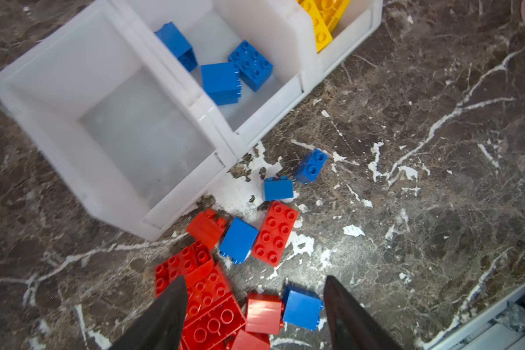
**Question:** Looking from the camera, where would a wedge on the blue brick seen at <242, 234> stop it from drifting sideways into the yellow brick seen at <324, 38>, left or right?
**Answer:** Right.

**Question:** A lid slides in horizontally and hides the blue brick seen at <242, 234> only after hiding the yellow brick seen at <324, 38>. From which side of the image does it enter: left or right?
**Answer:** Right.

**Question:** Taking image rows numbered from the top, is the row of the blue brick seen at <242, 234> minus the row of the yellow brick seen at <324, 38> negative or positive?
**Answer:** Positive.

